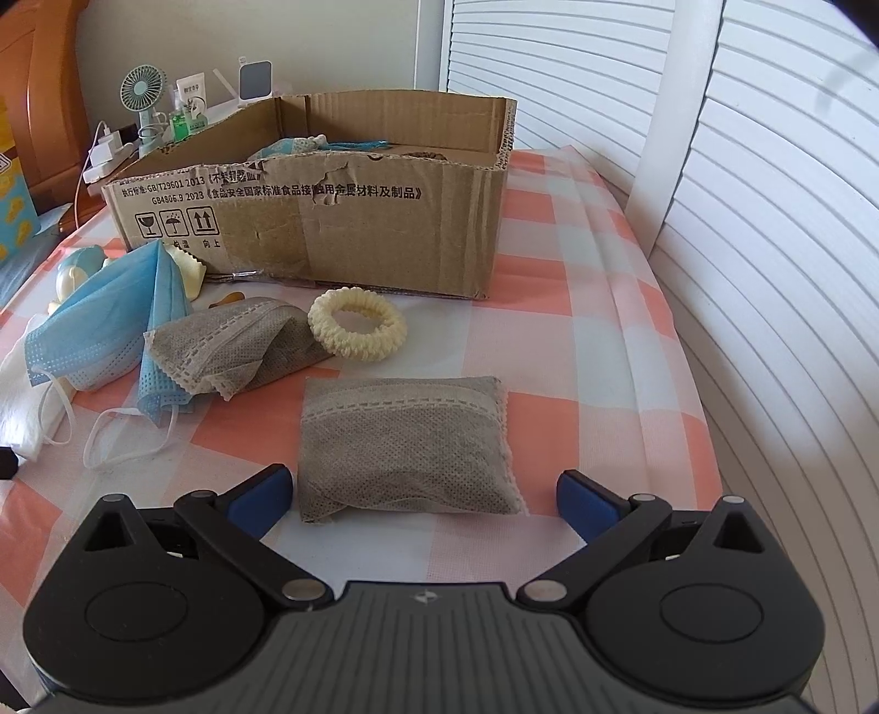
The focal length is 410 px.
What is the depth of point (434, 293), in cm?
22.0
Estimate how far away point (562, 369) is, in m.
0.189
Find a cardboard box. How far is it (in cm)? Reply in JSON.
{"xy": [379, 219], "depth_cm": 18.6}
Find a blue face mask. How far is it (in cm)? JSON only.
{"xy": [89, 343], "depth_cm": 14.6}
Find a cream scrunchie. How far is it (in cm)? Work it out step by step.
Pixel: (367, 348)
Edges: (309, 311), (405, 336)
Span in pixels = sqrt((405 - 309)^2 + (336 - 311)^2) = 99 px
Physical span: about 4.6 cm
Distance = focal length * physical span / span in pixels = 410 * 4.6 / 99 = 19.1 cm
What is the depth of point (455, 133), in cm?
35.9
